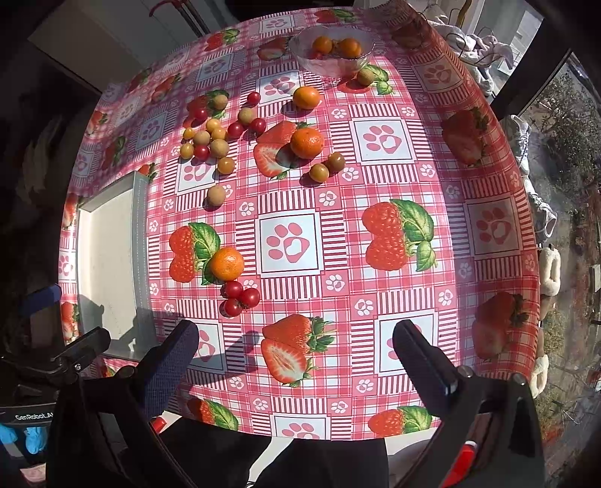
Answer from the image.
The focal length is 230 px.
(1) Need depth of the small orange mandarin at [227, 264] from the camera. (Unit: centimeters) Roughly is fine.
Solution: Maybe 24cm.
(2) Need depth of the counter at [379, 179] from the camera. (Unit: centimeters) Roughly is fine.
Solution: Maybe 25cm.
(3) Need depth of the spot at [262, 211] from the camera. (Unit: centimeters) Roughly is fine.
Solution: Maybe 27cm.
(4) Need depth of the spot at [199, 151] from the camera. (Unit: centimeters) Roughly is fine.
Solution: Maybe 28cm.
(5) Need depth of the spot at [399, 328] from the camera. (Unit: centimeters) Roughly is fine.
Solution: Maybe 10cm.
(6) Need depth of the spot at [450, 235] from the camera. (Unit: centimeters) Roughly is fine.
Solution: Maybe 22cm.
